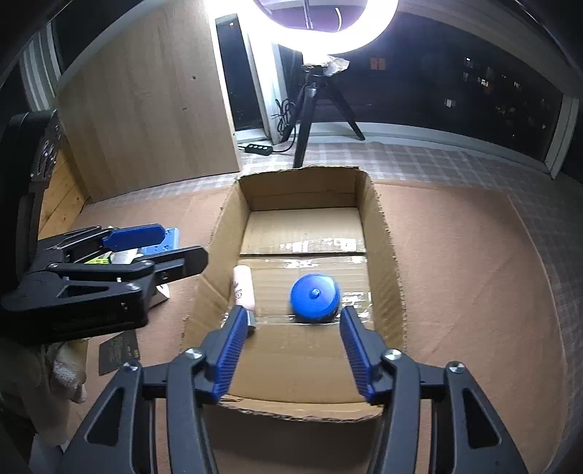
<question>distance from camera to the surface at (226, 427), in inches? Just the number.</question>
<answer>6.2</answer>
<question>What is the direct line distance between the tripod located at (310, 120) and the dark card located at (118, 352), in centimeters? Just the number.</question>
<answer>47.3</answer>
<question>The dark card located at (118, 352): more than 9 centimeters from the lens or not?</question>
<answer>yes</answer>
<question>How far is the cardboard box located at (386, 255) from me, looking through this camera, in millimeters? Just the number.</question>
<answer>190</answer>
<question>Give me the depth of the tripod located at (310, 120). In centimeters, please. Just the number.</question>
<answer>34.8</answer>
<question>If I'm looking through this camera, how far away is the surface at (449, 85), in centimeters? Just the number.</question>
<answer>34.4</answer>
